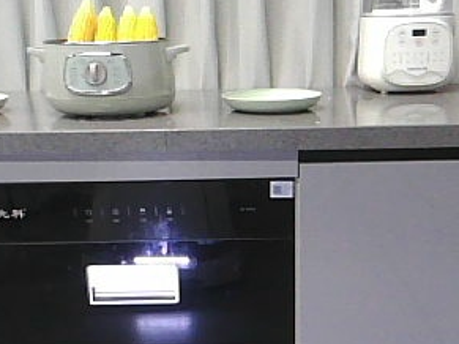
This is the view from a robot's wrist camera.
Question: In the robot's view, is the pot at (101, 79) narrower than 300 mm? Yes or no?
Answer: yes

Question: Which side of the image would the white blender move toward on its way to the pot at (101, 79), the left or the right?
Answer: left

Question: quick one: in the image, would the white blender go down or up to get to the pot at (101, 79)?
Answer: down

